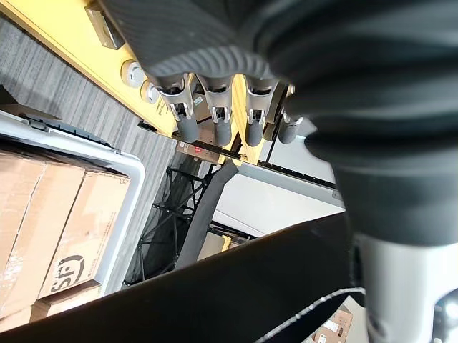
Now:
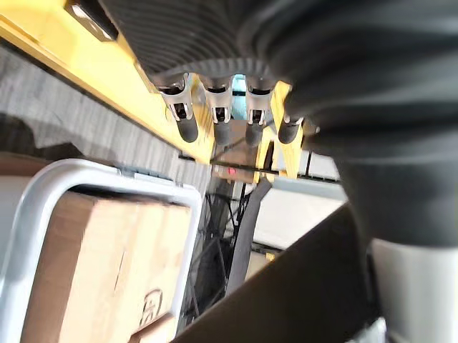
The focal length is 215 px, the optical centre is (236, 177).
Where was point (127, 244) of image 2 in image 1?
[30, 204]
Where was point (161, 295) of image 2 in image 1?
[82, 262]
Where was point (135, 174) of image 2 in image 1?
[50, 129]
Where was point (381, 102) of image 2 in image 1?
on the gripper
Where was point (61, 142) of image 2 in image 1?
out of view
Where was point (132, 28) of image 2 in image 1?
on the gripper
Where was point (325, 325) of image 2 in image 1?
moved
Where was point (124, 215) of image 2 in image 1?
[25, 171]
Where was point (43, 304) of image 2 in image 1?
out of view
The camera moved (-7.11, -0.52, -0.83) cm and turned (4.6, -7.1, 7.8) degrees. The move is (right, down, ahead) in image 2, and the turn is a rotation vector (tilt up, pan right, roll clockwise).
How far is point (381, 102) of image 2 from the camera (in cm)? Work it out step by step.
Match in image 1: it moves with the camera, so can't triangulate
Estimated depth ≈ 4.7 cm
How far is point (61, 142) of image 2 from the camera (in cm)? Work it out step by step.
Match in image 1: out of view, so can't triangulate
Estimated depth ≈ 66.0 cm
